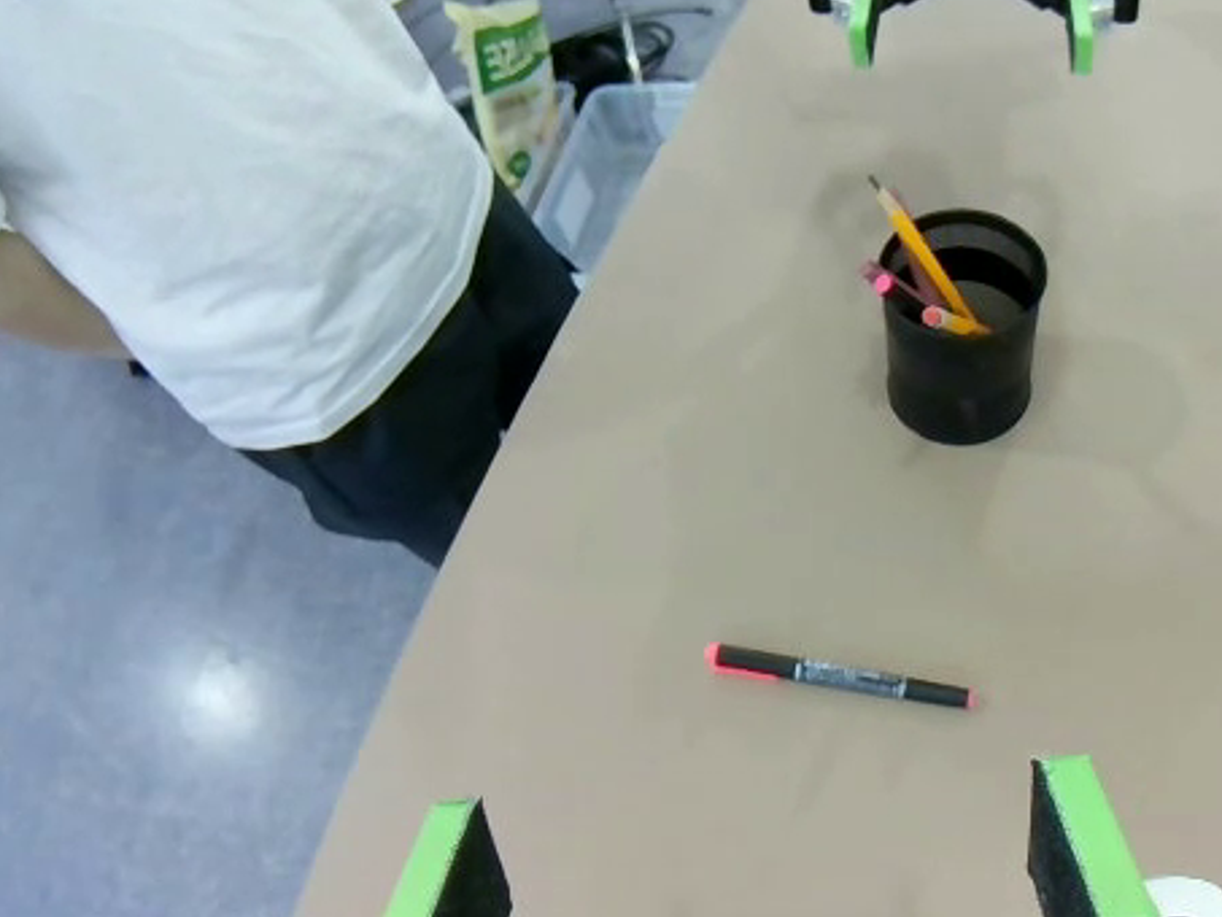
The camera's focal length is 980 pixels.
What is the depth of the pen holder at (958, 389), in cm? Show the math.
Physical span ≈ 12.7 cm
Edges: (947, 443), (976, 211)
Span in pixels = sqrt((976 - 947)^2 + (443 - 211)^2) = 234 px
Distance from the camera = focal length * physical span / span in pixels = 980 * 12.7 / 234 = 53.2 cm
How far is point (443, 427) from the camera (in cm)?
85.7
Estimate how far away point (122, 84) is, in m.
0.48
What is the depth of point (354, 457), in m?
0.82
